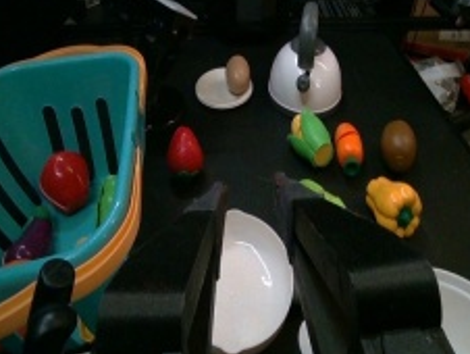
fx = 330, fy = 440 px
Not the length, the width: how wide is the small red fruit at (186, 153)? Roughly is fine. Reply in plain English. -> My estimate is 0.04 m.
